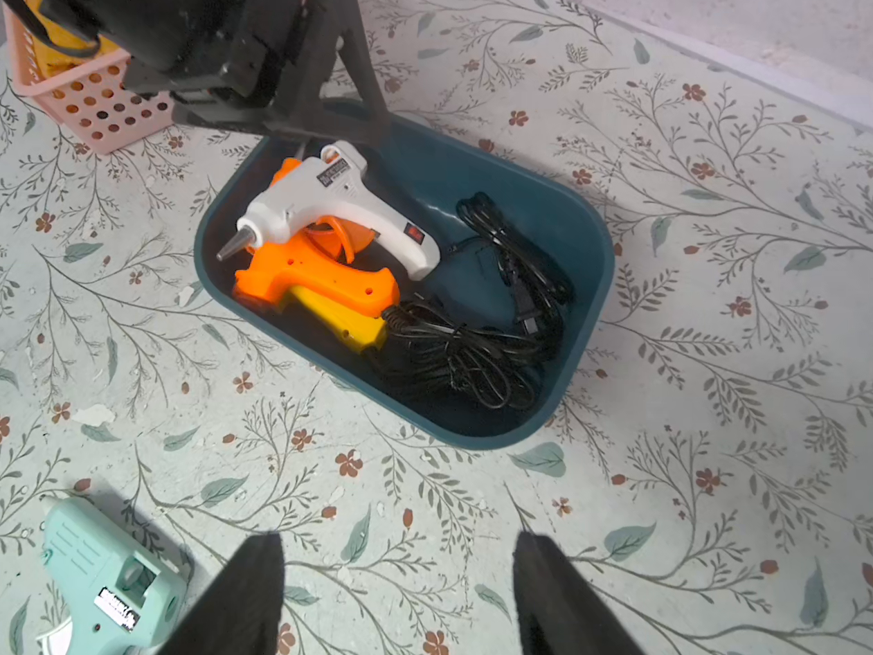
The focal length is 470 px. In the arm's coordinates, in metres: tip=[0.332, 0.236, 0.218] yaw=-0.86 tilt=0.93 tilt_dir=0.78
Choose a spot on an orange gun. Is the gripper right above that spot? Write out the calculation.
Orange gun: pixel (313, 280)
Going straight down, the gripper lands at: (432, 555)
Gap right in the image: about -0.074 m
Gap up in the image: about 0.153 m
Image right, in the arm's axes = (cos(yaw), sin(yaw)) = (cos(-0.86), sin(-0.86)) = (0.652, -0.758)
Image up, in the arm's axes = (-sin(yaw), cos(yaw)) = (0.758, 0.652)
Move = gap right * image right + gap up * image up = -0.074 * (0.652, -0.758) + 0.153 * (0.758, 0.652) = (0.068, 0.156) m
New position = tip + move = (0.332, 0.236) + (0.068, 0.156) = (0.400, 0.392) m
Distance to move = sqrt(0.068^2 + 0.156^2) = 0.170 m
Lined up (within 0.02 m)? 0.170 >= 0.02, so no
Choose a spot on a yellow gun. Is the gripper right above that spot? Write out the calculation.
Yellow gun: pixel (340, 322)
Going straight down, the gripper lands at: (432, 555)
Gap right in the image: about -0.057 m
Gap up in the image: about 0.131 m
Image right, in the arm's axes = (cos(yaw), sin(yaw)) = (cos(-0.86), sin(-0.86)) = (0.652, -0.758)
Image up, in the arm's axes = (-sin(yaw), cos(yaw)) = (0.758, 0.652)
Move = gap right * image right + gap up * image up = -0.057 * (0.652, -0.758) + 0.131 * (0.758, 0.652) = (0.062, 0.129) m
New position = tip + move = (0.332, 0.236) + (0.062, 0.129) = (0.394, 0.365) m
Distance to move = sqrt(0.062^2 + 0.129^2) = 0.143 m
Lined up (within 0.02 m)? 0.143 >= 0.02, so no
